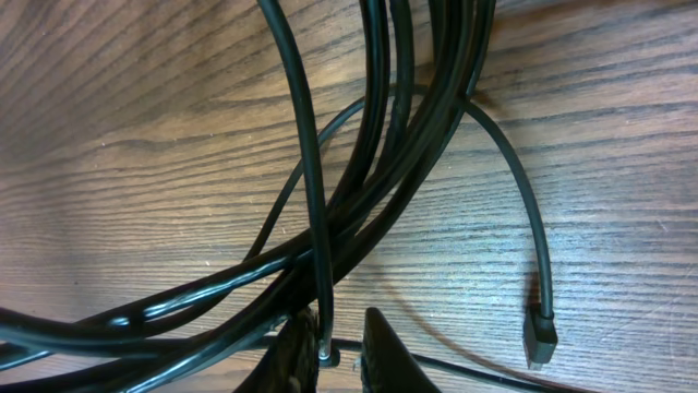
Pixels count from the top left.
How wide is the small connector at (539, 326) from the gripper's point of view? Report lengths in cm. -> roughly 1.2 cm
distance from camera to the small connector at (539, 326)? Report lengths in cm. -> roughly 13.9 cm
